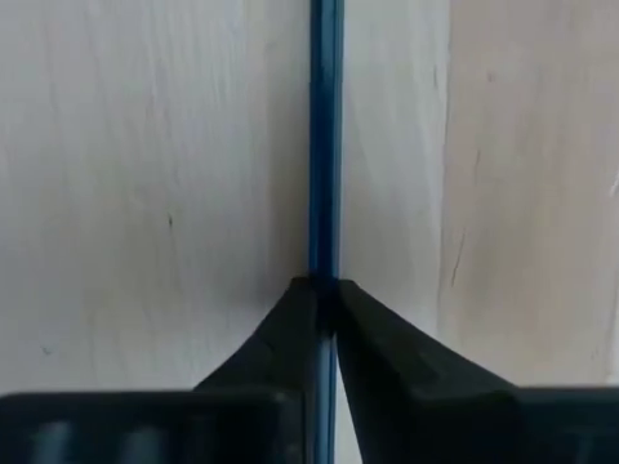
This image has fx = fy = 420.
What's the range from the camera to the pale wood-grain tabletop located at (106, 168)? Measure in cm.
9.0
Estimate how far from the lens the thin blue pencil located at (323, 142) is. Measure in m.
0.092
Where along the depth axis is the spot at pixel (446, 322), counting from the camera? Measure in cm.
10.5
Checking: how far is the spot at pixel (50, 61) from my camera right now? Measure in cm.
8.4
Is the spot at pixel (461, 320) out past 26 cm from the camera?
no
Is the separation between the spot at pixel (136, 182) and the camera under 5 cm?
no
